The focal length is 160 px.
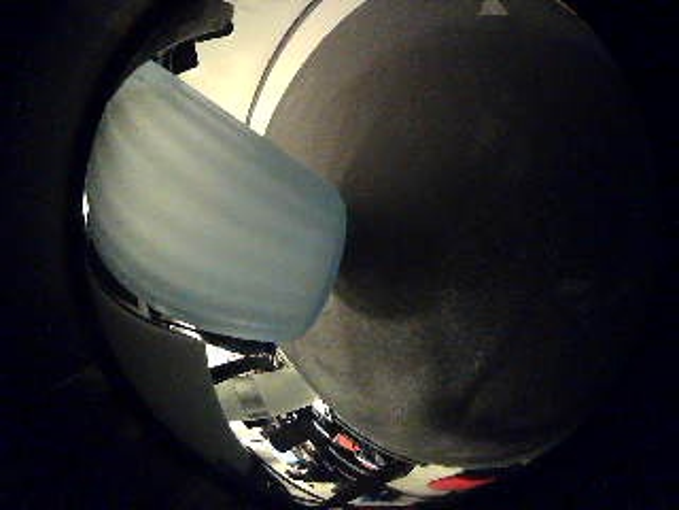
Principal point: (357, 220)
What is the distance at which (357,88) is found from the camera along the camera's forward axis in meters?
0.106

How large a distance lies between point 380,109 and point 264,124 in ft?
4.024

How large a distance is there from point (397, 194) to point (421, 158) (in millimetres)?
17

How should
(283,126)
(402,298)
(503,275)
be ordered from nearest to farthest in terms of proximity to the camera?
1. (503,275)
2. (402,298)
3. (283,126)

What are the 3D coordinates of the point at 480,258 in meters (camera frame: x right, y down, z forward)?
(0.031, 0.013, 0.041)

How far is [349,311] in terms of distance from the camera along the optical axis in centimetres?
7.5

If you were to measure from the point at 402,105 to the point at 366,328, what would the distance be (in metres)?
0.110

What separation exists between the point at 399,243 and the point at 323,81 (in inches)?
9.45

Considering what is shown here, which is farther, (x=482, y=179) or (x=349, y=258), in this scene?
(x=349, y=258)

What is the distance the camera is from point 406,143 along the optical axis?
0.218 ft

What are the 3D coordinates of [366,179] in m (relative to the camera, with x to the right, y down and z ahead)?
(-0.004, -0.018, 0.081)

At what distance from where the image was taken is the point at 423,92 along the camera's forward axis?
63mm

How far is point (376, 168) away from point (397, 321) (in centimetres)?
6.8

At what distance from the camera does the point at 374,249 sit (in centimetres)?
7.0

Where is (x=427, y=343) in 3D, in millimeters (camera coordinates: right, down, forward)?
(19, 45, 46)

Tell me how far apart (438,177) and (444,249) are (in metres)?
0.025

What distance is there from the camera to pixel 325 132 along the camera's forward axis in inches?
5.00

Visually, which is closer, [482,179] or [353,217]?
[482,179]

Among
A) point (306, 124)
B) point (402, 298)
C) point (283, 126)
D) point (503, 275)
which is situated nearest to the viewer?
point (503, 275)

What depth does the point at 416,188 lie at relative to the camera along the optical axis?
0.197 ft

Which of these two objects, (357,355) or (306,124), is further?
(306,124)

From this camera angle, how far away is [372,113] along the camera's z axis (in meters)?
0.087

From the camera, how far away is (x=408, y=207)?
0.062m
